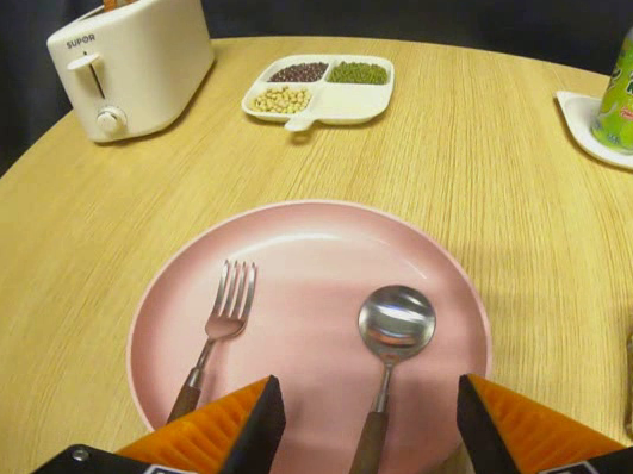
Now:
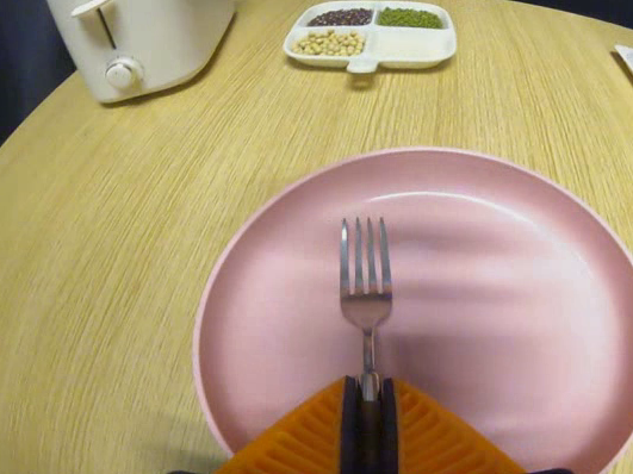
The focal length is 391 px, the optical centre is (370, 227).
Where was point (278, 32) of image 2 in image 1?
[245, 85]
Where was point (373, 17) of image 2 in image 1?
[327, 72]
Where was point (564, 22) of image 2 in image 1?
[516, 69]
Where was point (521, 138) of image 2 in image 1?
[425, 188]
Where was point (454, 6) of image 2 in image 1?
[407, 57]
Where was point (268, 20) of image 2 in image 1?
[243, 69]
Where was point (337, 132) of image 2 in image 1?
[271, 182]
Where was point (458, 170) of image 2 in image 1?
[347, 218]
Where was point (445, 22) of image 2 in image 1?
[388, 76]
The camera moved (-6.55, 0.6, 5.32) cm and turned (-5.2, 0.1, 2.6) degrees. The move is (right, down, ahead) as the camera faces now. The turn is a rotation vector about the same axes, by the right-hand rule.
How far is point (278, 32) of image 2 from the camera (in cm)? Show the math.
In image 1: (245, 85)
Lens distortion: too large to triangulate
Depth ≈ 36.8 cm
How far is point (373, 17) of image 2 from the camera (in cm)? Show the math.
In image 1: (327, 72)
Lens distortion: too large to triangulate
Depth ≈ 34.7 cm
